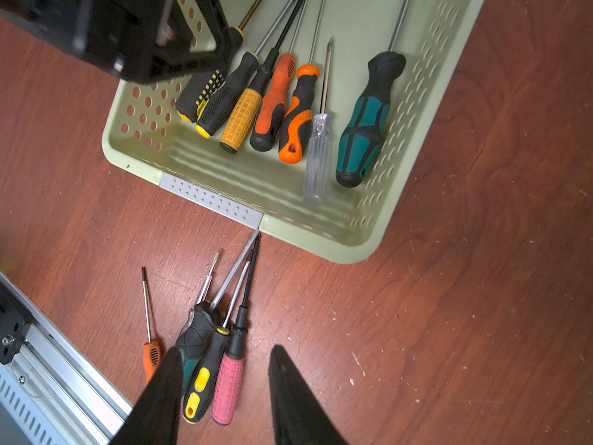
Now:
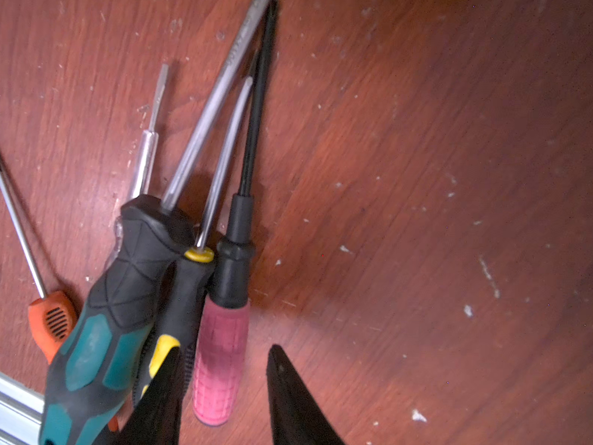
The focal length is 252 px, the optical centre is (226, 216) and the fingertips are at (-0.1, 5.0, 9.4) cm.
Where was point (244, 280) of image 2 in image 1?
[242, 345]
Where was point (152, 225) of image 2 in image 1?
[205, 315]
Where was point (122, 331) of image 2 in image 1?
[188, 358]
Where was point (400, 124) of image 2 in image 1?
[309, 285]
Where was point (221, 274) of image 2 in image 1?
[231, 342]
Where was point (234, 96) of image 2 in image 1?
[243, 265]
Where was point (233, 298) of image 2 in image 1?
[235, 352]
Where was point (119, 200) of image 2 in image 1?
[191, 300]
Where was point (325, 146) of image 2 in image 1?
[279, 290]
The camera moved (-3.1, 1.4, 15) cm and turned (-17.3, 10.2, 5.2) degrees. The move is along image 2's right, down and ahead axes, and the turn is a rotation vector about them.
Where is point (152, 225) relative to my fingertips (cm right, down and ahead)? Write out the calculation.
In image 1: (205, 315)
Lens distortion: small, but non-square pixels can throw off triangulation
Depth ≈ 8.7 cm
Right of the camera = (x − centre x) × depth ÷ focal length = (152 − 226) × 8.7 ÷ 252 = -2.6 cm
Down from the camera = (y − centre y) × depth ÷ focal length = (225 − 216) × 8.7 ÷ 252 = 0.3 cm
From the fingertips = (right, down, depth) − fingertips = (-2.6, 0.3, 8.7) − (-0.1, 5.0, 9.4) = (-2.5, -4.7, -0.7) cm
Between the fingers? no
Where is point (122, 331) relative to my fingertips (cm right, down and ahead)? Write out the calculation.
In image 1: (188, 358)
Lens distortion: small, but non-square pixels can throw off triangulation
Depth ≈ 9.2 cm
Right of the camera ≈ -3.8 cm
Down from the camera ≈ 3.9 cm
From the fingertips = (right, down, depth) − fingertips = (-3.8, 3.9, 9.2) − (-0.1, 5.0, 9.4) = (-3.7, -1.1, -0.2) cm
Between the fingers? maybe
